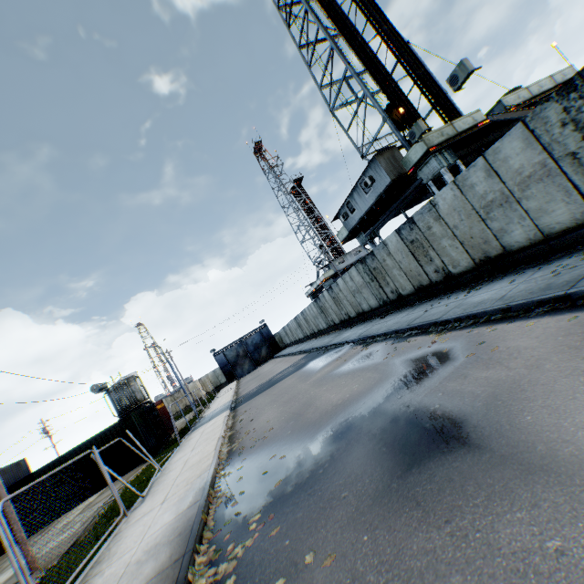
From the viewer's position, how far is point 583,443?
2.61 meters

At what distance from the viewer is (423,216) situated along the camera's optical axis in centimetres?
1120

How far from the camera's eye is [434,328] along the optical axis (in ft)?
29.3

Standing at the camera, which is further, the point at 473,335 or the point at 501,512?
the point at 473,335

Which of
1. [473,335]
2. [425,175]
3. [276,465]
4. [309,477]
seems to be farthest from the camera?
[425,175]

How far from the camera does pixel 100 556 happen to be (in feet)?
21.5

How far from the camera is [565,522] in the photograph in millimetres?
2119

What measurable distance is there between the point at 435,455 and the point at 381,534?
1.15 metres

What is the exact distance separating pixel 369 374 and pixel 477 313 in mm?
3253

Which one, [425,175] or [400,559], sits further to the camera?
[425,175]

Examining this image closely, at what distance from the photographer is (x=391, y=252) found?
45.7 ft

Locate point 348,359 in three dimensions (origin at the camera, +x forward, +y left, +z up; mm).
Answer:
(12344, -2372, -2835)

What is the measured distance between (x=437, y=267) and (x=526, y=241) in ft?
11.9

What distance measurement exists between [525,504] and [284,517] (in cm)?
311

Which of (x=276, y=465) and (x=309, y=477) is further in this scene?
(x=276, y=465)

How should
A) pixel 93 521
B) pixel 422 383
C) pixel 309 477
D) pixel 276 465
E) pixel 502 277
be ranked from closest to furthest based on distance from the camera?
pixel 309 477
pixel 422 383
pixel 276 465
pixel 502 277
pixel 93 521

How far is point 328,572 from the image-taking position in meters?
2.89

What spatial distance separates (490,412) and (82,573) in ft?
28.3

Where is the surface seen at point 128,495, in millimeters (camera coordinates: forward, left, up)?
(11039, 6192, -7676)

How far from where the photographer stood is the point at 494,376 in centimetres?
450

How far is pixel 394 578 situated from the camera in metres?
2.46

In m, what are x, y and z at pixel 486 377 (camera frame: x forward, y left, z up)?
(4.59, -3.06, -1.34)

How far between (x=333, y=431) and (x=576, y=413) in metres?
4.10
